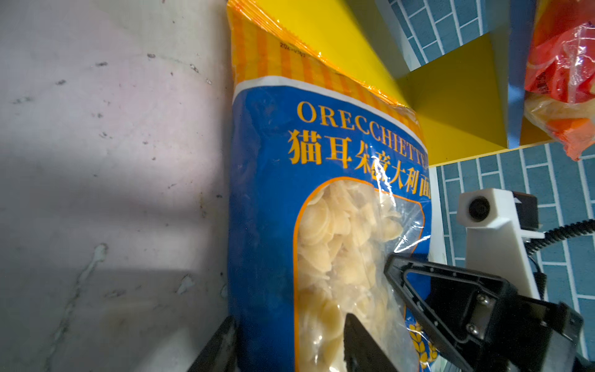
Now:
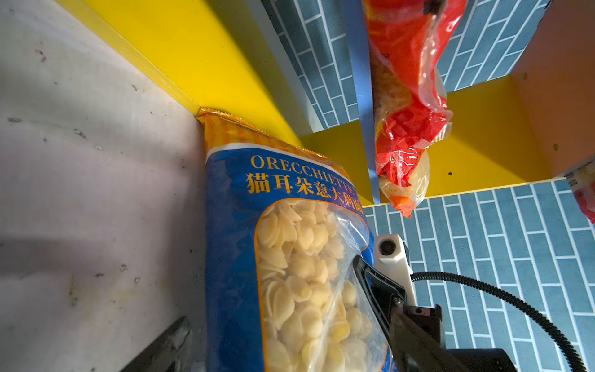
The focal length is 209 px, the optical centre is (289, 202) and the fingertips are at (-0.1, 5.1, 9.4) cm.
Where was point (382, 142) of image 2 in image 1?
[553, 18]
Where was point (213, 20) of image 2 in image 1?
out of view
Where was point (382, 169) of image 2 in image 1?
[537, 79]
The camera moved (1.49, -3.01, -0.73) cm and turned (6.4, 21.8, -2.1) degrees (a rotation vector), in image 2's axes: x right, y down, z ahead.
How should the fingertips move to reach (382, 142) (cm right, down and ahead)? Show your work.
Match in image 1: (553, 18)
Lens distortion: small, but non-square pixels can throw off triangulation
Depth by eye ≈ 19.7 cm
Right of the camera ≈ 8.8 cm
Down from the camera ≈ -5.3 cm
Offset = (right, down, depth) - fingertips = (8.8, -5.3, 19.7) - (-0.1, 5.1, 9.4) = (8.9, -10.4, 10.3) cm
Between the fingers? no
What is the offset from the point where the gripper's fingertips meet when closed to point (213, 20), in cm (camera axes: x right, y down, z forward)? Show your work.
Match in image 1: out of view, so can't triangulate
Depth by eye ≈ 20.4 cm
Right of the camera ≈ -7.5 cm
Down from the camera ≈ -16.6 cm
Offset = (right, down, depth) - fingertips = (-7.5, -16.6, 20.4) - (-0.1, 5.1, 9.4) = (-7.4, -21.7, 11.0) cm
Between the fingers? no
